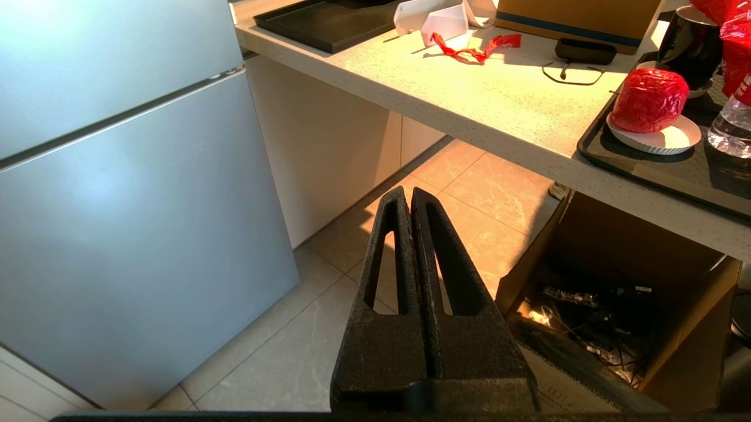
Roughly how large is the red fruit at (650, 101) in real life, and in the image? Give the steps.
True size ≈ 7.5 cm
Edges: (639, 132), (662, 70)
Size in pixels = √((662 - 639)² + (132 - 70)²) = 66 px
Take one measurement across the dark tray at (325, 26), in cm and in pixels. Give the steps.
True size ≈ 27.4 cm
Edges: (259, 26), (393, 26)
Size in pixels = 393 - 259 = 134 px
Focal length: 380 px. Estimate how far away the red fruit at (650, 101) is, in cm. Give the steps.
Depth = focal length · true size / size in pixels = 380 · 7.5 / 66 = 43.2 cm
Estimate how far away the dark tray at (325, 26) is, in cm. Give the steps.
Depth = focal length · true size / size in pixels = 380 · 27.4 / 134 = 77.7 cm
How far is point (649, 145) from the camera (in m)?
0.457
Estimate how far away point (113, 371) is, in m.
0.888
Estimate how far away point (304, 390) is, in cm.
107.9
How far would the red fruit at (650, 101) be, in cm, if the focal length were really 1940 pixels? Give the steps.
Depth = focal length · true size / size in pixels = 1940 · 7.5 / 66 = 220.5 cm
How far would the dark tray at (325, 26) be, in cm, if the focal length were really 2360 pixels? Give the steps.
Depth = focal length · true size / size in pixels = 2360 · 27.4 / 134 = 482.6 cm
